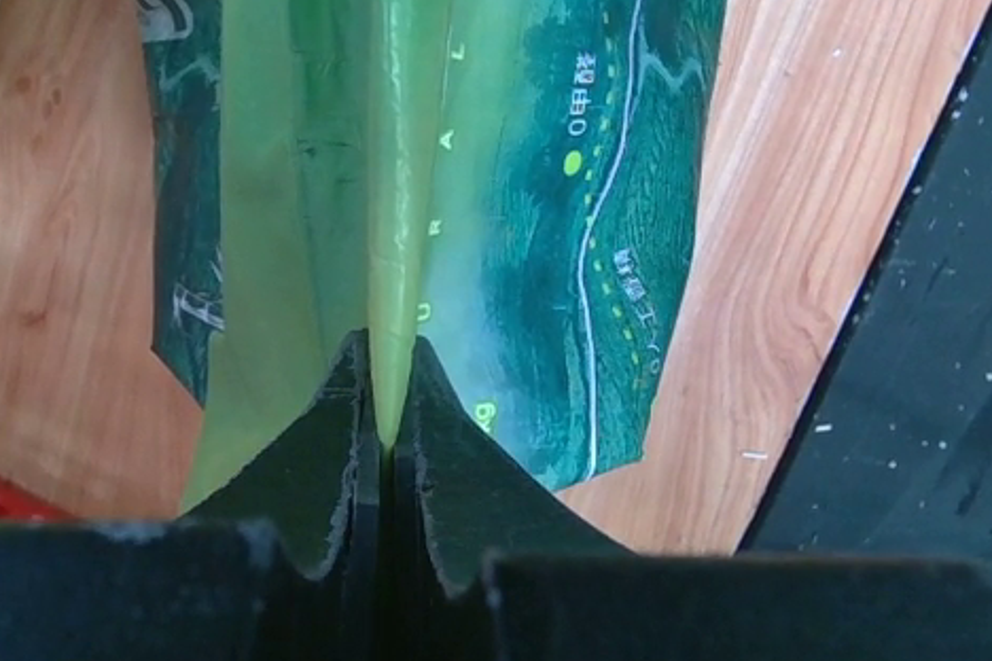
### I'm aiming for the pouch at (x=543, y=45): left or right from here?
right

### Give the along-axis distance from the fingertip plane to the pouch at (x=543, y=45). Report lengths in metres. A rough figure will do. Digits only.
0.04

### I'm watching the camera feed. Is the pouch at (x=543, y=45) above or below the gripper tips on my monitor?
above

